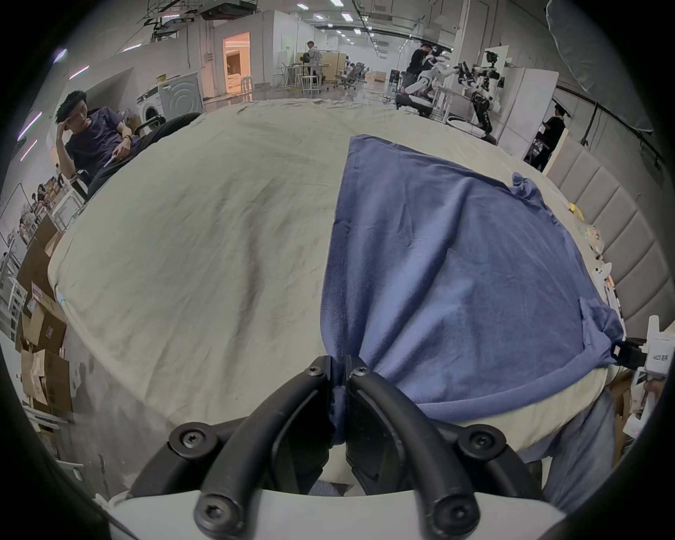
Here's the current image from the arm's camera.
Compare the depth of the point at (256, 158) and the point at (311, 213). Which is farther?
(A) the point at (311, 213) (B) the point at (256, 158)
B
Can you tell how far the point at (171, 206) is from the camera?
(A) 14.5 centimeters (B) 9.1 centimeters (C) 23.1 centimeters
C
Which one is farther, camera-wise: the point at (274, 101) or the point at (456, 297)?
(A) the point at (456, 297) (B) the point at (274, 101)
B
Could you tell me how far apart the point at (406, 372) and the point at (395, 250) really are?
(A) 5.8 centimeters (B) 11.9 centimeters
B
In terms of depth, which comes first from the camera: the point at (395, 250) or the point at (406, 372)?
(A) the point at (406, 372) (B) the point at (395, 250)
A
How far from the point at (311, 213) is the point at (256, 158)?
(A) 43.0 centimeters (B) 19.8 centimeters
B
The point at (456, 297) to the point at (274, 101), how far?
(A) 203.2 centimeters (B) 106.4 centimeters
B
